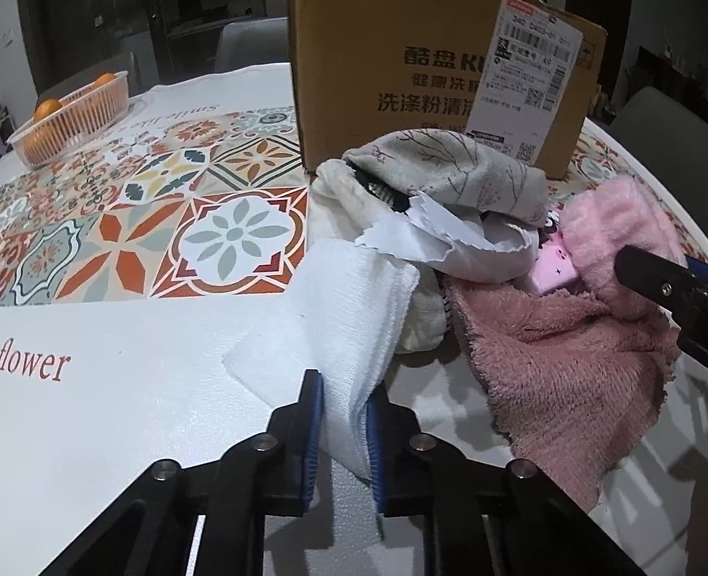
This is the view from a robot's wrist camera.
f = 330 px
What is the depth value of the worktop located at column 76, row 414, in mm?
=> 111
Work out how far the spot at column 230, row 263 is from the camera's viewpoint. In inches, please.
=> 6.9
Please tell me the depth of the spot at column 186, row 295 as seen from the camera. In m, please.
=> 0.160
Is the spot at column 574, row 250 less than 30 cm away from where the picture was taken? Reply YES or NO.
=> YES
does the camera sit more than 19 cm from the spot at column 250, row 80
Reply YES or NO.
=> YES
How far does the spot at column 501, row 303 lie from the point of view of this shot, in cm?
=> 11.5
